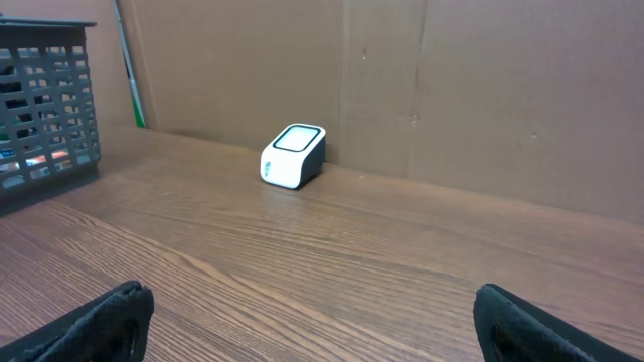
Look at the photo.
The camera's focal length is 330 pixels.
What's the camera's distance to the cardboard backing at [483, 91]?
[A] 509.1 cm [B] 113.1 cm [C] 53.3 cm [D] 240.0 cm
[C] 53.3 cm
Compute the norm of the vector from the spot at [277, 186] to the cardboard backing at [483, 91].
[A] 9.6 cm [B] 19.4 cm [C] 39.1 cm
[C] 39.1 cm
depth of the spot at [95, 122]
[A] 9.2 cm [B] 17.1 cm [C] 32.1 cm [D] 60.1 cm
[D] 60.1 cm
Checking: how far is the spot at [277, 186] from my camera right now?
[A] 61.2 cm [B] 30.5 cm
[A] 61.2 cm
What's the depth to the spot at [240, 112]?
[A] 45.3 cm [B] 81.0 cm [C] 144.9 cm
[B] 81.0 cm
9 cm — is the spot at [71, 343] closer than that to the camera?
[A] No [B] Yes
[B] Yes
